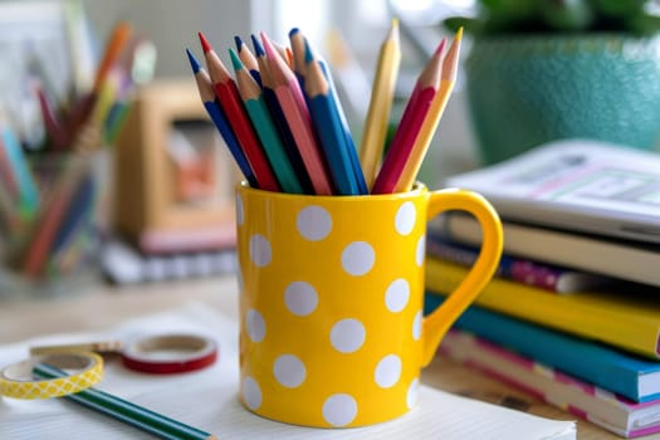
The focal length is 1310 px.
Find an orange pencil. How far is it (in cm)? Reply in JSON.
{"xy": [433, 116], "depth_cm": 57.3}
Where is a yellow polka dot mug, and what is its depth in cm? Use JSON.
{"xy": [345, 299], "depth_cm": 58.4}
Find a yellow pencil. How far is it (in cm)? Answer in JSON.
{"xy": [380, 104], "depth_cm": 61.3}
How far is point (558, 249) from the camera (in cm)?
66.7
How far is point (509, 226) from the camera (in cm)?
69.6
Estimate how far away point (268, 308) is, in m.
0.596
